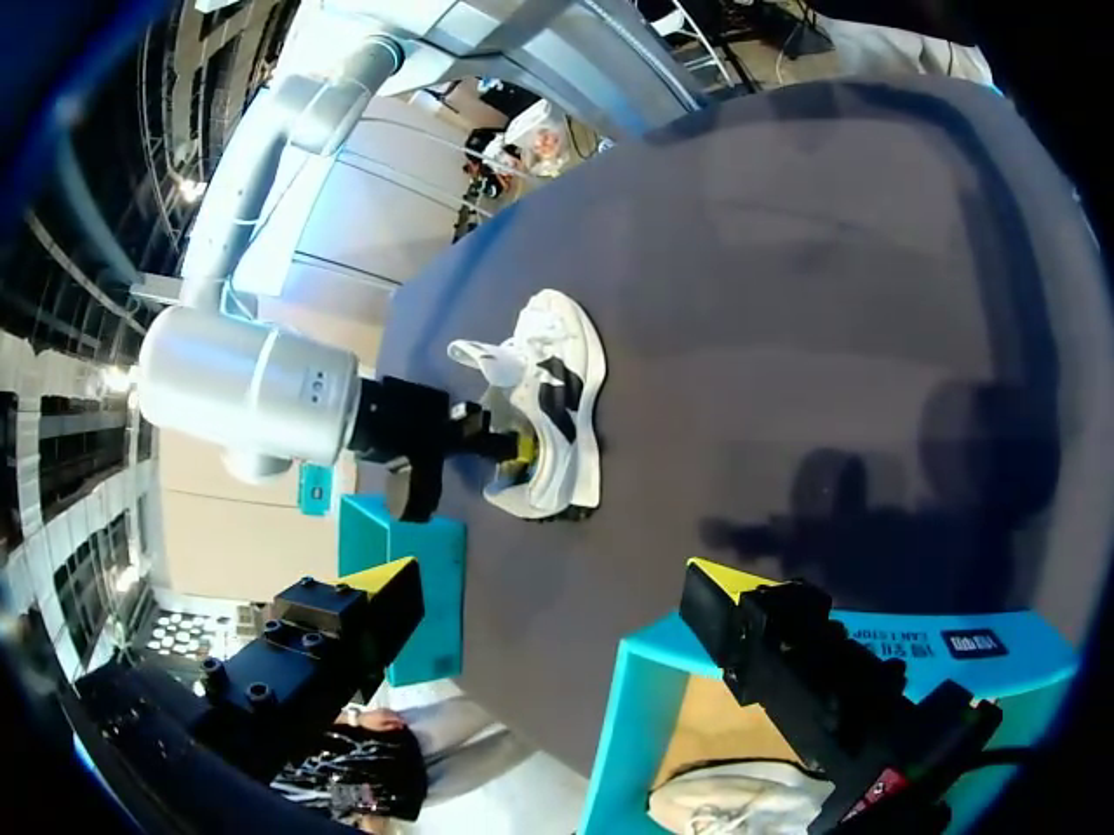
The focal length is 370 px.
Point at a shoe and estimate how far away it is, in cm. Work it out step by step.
Location: (547, 374)
Opposite edges: (517, 319), (566, 511)
Apparent size = √((566 − 517)² + (511 − 319)²) = 198 px
True size ≈ 22.6 cm
Depth = focal length × true size ÷ apparent size = 370 × 22.6 ÷ 198 = 42.2 cm
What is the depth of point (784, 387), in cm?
28.6
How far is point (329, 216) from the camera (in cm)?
176.3
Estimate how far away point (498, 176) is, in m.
2.241
